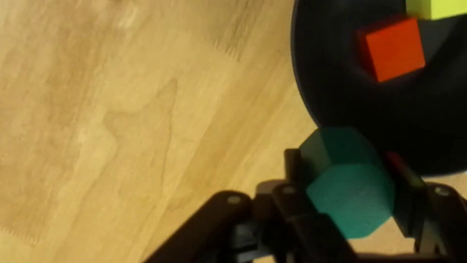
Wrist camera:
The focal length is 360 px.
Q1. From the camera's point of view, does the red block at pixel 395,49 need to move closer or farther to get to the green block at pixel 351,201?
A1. closer

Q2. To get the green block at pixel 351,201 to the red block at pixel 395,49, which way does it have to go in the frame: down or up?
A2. up

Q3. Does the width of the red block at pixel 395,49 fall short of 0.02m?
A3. no

